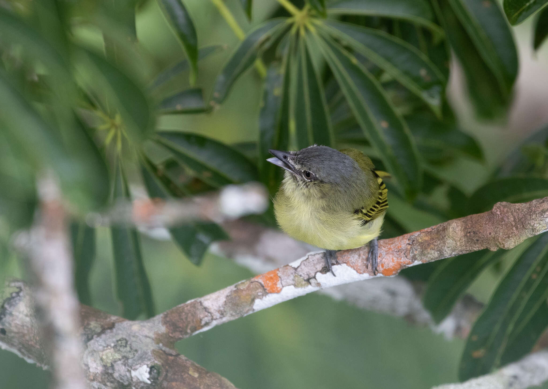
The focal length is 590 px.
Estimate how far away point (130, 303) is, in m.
0.291
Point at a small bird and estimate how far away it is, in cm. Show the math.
Position in the image: (331, 199)
Edges: (268, 150), (377, 243)
Span in pixels = sqrt((377 - 268)^2 + (243 - 150)^2) = 143 px
Physical span: about 6.2 cm
Distance = focal length * physical span / span in pixels = 590 * 6.2 / 143 = 25.6 cm
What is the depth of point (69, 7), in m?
0.189
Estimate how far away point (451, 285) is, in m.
0.314
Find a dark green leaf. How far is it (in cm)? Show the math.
Position in the image: (376, 116)
Edges: (327, 37), (418, 187)
Span in pixels = sqrt((418 - 327)^2 + (187 - 37)^2) = 175 px
Physical span: about 8.9 cm
Distance = focal length * physical span / span in pixels = 590 * 8.9 / 175 = 30.0 cm
